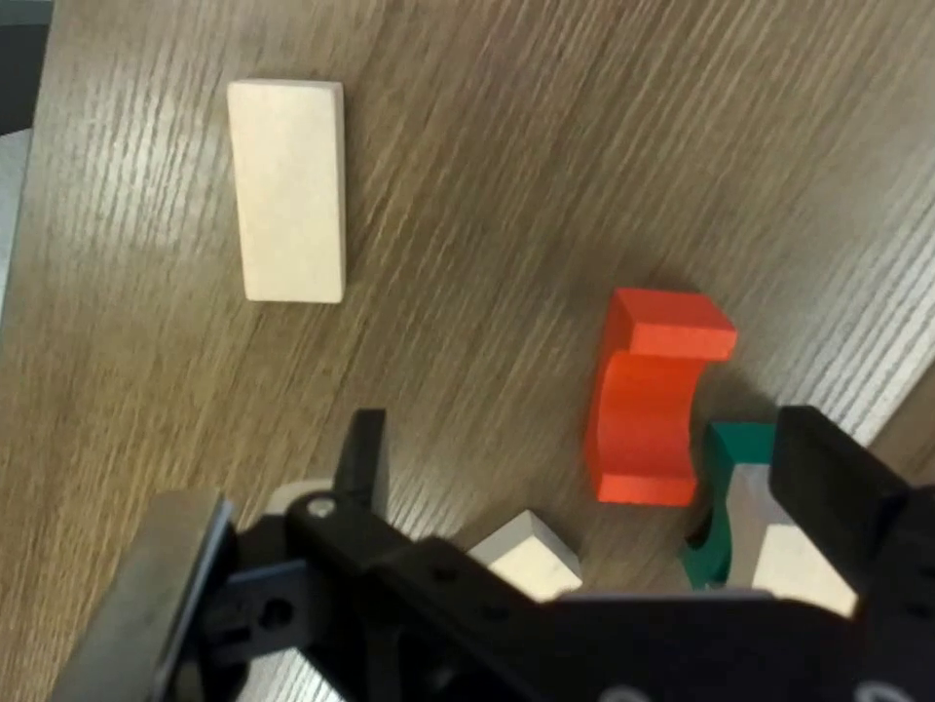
Query: What's the grasp width for the pale block (millimeters)? Format: JSON
Result: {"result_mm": 29}
Query: Camera distance of the pale block (millimeters)? Format: JSON
Result: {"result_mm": 194}
Query: What is the longest measurement of the pale block (millimeters)? Format: JSON
Result: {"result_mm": 60}
